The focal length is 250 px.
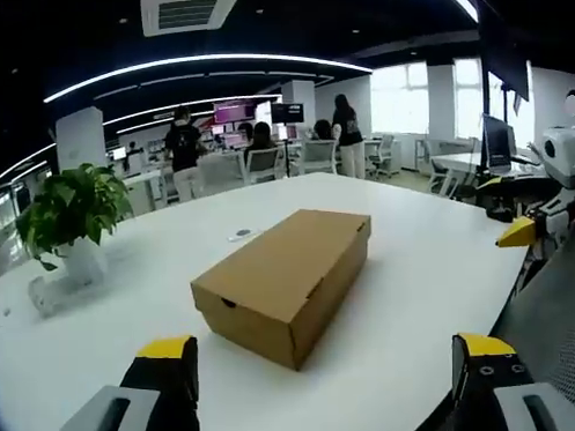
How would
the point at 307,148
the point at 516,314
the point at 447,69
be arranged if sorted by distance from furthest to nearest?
1. the point at 447,69
2. the point at 307,148
3. the point at 516,314

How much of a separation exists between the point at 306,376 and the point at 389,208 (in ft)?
2.030

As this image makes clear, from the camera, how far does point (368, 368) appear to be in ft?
0.767

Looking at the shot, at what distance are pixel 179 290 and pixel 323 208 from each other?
1.686 ft

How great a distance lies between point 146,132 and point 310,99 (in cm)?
480.5

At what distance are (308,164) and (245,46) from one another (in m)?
2.987

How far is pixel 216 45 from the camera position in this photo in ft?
11.874

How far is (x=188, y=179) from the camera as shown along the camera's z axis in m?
2.750

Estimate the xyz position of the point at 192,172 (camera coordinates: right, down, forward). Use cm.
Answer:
(-113.0, -50.8, 271.4)

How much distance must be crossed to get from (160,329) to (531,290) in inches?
23.40

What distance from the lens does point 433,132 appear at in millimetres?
4358

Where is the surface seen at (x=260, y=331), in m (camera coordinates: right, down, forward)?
(-0.033, 0.125, 0.246)

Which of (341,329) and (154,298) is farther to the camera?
(154,298)

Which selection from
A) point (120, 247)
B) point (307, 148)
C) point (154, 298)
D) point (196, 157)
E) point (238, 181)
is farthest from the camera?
point (307, 148)

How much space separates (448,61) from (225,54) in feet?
14.667

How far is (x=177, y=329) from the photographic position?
331 millimetres

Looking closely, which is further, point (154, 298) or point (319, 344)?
point (154, 298)

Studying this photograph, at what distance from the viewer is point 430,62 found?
12.860 ft

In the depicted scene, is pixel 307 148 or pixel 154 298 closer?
pixel 154 298

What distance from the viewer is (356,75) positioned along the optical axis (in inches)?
227.19

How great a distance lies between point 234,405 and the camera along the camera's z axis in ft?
0.680

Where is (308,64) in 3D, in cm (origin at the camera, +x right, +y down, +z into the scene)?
(38.9, -399.0, 553.8)

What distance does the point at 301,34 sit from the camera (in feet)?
12.492
